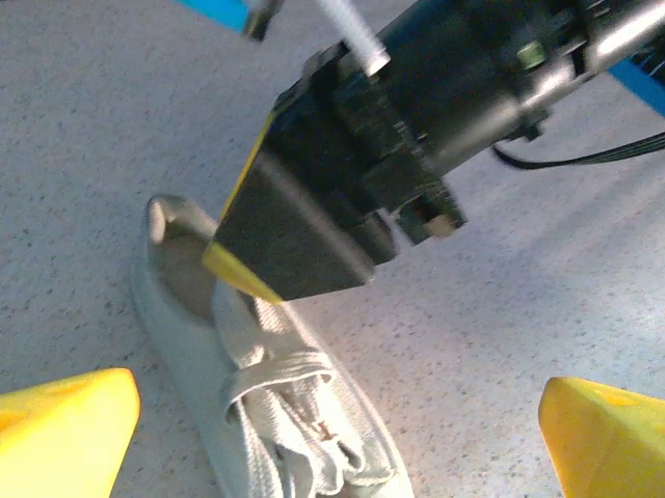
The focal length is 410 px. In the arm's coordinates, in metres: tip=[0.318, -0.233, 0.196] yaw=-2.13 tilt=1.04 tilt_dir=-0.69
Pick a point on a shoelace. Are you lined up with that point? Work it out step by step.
Shoelace: at (303, 445)
Spot straight below the gripper: (292, 442)
Offset right in the image ≈ 0.006 m
Offset up in the image ≈ 0.000 m
Image right, in the arm's axes = (cos(yaw), sin(yaw)) = (cos(-2.13), sin(-2.13)) = (-0.531, -0.848)
Image up, in the arm's axes = (-sin(yaw), cos(yaw)) = (0.848, -0.531)
Move = offset right · image right + offset up · image up = 0.006 · (-0.531, -0.848) + 0.000 · (0.848, -0.531) = (-0.003, -0.005) m
Goal = tip + move = (0.318, -0.233) + (-0.003, -0.005) = (0.315, -0.238) m
Length of the move = √((-0.003)² + (-0.005)²) = 0.006 m
Lined up (within 0.02 m)? 0.006 < 0.02, so yes
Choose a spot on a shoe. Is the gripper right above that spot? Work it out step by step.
Shoe: at (289, 427)
Spot straight below the gripper: (292, 442)
Offset right in the image ≈ -0.001 m
Offset up in the image ≈ 0.006 m
Image right, in the arm's axes = (cos(yaw), sin(yaw)) = (cos(-2.13), sin(-2.13)) = (-0.531, -0.848)
Image up, in the arm's axes = (-sin(yaw), cos(yaw)) = (0.848, -0.531)
Move = offset right · image right + offset up · image up = -0.001 · (-0.531, -0.848) + 0.006 · (0.848, -0.531) = (0.006, -0.002) m
Goal = tip + move = (0.318, -0.233) + (0.006, -0.002) = (0.324, -0.235) m
Length of the move = √(0.006² + (-0.002)²) = 0.006 m
Lined up (within 0.02 m)? 0.006 < 0.02, so yes
